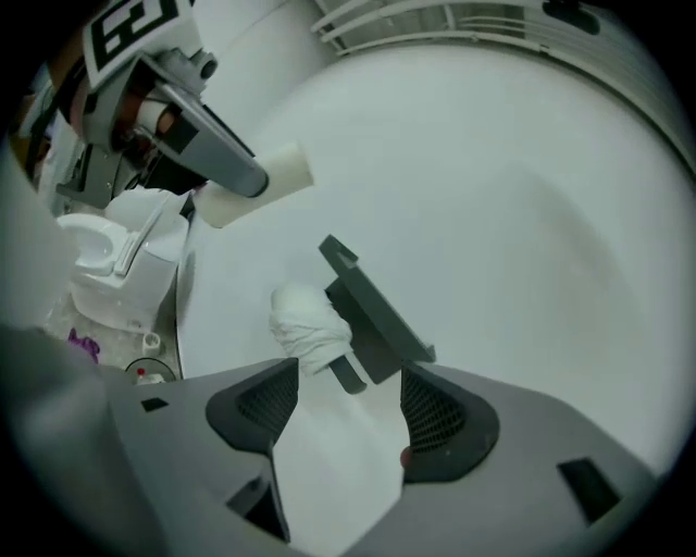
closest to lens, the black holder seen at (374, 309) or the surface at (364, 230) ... the black holder seen at (374, 309)
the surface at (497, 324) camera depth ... 157 millimetres
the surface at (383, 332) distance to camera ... 139 millimetres
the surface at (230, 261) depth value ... 487 millimetres
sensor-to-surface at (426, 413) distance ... 67 millimetres
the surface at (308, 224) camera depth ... 342 millimetres
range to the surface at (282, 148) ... 100 millimetres
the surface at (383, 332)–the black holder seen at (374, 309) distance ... 22 millimetres
